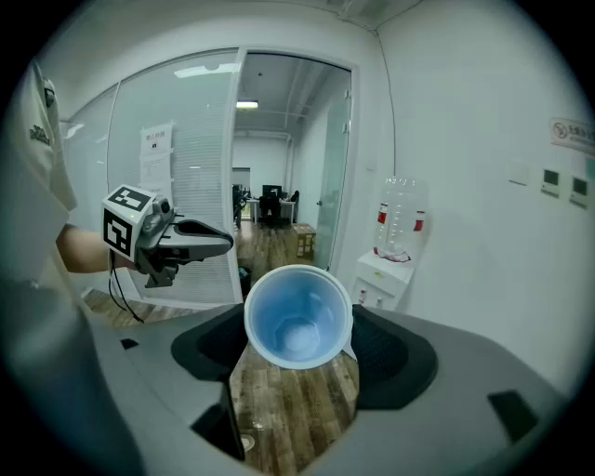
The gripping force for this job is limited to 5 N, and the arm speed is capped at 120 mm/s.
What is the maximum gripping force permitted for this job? The maximum gripping force permitted is 5 N.
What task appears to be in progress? Holding a blue cup with a gripper
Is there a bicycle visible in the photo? No, there is no bicycle visible in the photo.
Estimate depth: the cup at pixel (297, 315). ~104 millimetres
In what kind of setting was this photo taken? An indoor office
